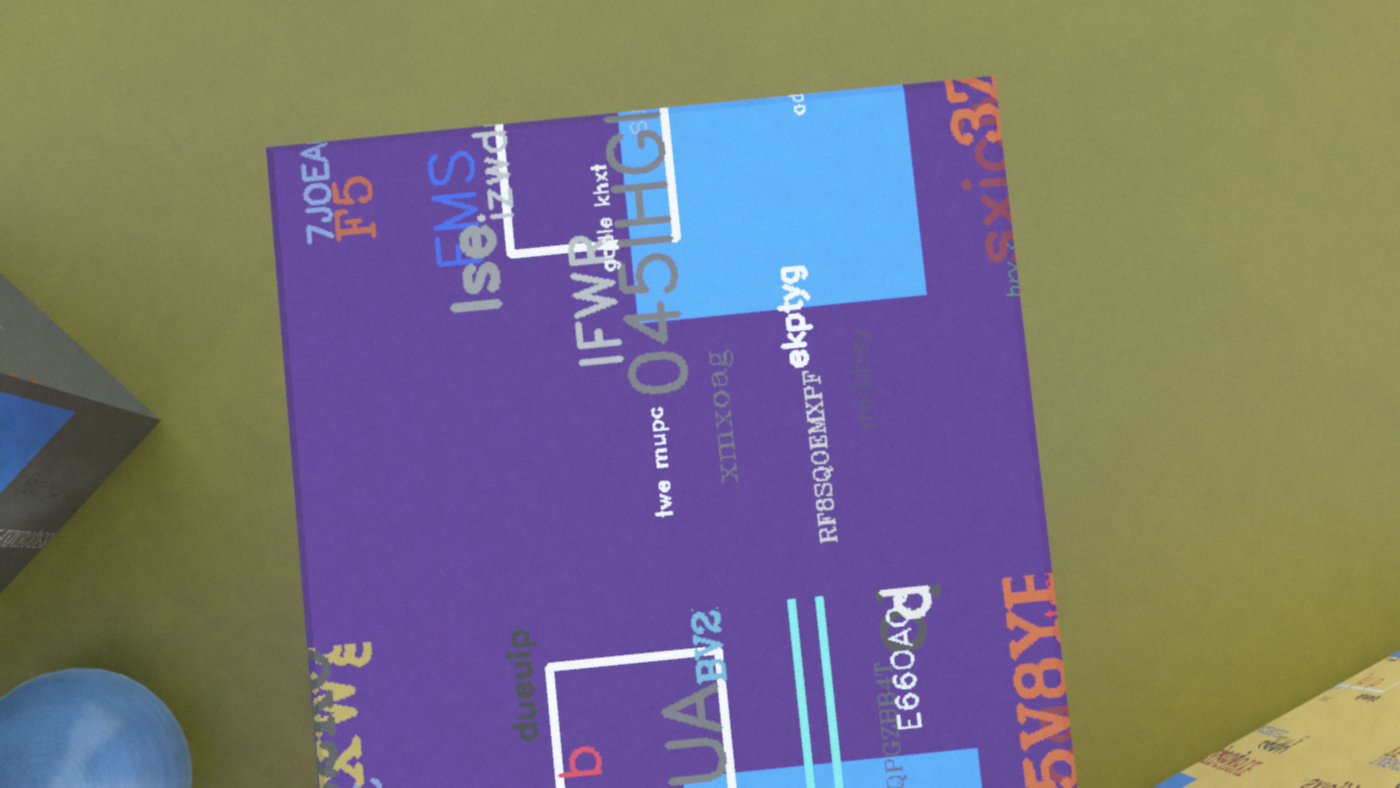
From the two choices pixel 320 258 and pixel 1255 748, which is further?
pixel 1255 748

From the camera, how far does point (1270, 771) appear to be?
0.328 m

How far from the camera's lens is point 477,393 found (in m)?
0.187

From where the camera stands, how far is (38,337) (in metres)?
0.338

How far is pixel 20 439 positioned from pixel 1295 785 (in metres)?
0.204

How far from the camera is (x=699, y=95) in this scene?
374 millimetres

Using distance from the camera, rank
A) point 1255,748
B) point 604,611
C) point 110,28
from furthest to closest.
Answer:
point 110,28 > point 1255,748 > point 604,611

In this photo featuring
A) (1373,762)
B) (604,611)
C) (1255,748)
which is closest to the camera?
(604,611)

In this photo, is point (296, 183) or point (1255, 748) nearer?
point (296, 183)

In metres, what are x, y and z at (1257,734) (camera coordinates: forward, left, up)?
(0.359, -0.100, -0.061)

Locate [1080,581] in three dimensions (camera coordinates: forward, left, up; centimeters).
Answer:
(36.6, -6.9, -3.4)

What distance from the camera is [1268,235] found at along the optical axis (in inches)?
14.64

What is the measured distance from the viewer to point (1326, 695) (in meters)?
0.360

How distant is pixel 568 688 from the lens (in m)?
0.184

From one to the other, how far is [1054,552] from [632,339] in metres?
0.196

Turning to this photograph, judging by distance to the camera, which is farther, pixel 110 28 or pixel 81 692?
pixel 110 28

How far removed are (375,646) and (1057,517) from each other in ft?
0.675

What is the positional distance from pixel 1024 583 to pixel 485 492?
0.166 feet

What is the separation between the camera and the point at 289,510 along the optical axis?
367 mm

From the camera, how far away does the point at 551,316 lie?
187mm

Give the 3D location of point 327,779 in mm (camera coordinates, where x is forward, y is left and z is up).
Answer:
(184, 34, -35)

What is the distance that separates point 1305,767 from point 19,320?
223mm

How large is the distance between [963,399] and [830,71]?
19.7 cm
